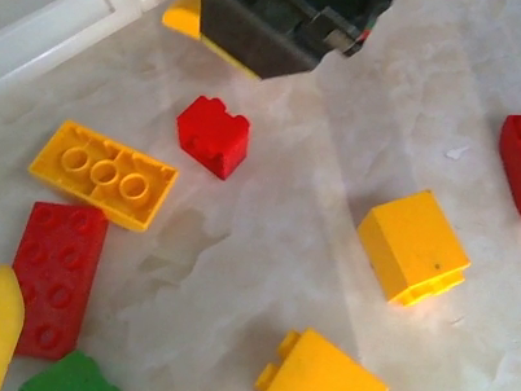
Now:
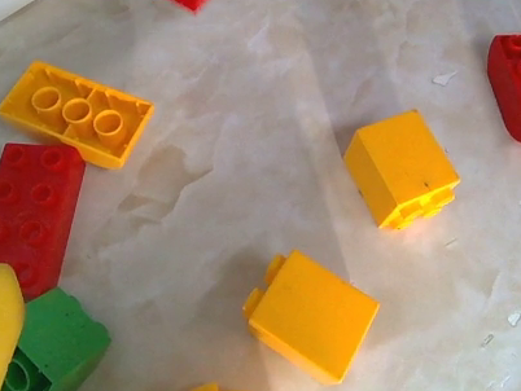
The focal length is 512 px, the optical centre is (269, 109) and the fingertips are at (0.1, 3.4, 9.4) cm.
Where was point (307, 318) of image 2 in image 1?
out of view
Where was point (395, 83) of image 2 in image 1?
[410, 155]
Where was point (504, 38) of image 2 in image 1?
[517, 118]
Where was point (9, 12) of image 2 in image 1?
[44, 71]
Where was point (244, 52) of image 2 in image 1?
[265, 117]
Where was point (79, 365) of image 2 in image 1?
out of view
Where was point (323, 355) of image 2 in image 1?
out of view
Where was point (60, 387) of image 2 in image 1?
out of view
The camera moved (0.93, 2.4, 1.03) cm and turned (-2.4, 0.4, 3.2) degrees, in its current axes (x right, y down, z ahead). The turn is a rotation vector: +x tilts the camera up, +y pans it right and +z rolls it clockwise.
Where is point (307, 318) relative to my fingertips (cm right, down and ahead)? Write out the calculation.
In image 1: out of view, so can't triangulate
Estimated depth ≈ 18.4 cm
Right of the camera = (x - centre x) * depth / focal length = (307 - 269) * 18.4 / 512 = 1.4 cm
Down from the camera = (y - centre y) * depth / focal length = (318 - 109) * 18.4 / 512 = 7.5 cm
Offset = (right, down, depth) - fingertips = (1.4, 7.5, 18.4) - (0.1, 3.4, 9.4) = (1.3, 4.1, 9.0) cm
Between the fingers? no
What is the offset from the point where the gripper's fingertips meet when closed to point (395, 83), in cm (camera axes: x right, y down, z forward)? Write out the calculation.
In image 1: (410, 155)
Lens distortion: small
With the camera's turn undone = (410, 155) rotated by (2.4, -0.4, -3.2) degrees = (408, 126)
Disparity in y = 126 - 83 = 43 px
Pixels from centre = 126 - 109 = 17 px
Depth = (focal length * move down - pixels from centre * move ahead) / disparity = (512 * 2.4 - 17 * 1.03) / 43 = (1228.8 - 17.51) / 43 = 1211.29 / 43 = 28.2 cm
Right of the camera = (x - centre x) * depth / focal length = (395 - 269) * 28.2 / 512 = 6.9 cm
Down from the camera = (y - centre y) * depth / focal length = (83 - 109) * 28.2 / 512 = -1.4 cm
Offset = (right, down, depth) - fingertips = (6.9, -1.4, 28.2) - (0.1, 3.4, 9.4) = (6.8, -4.8, 18.8) cm
Between the fingers? no
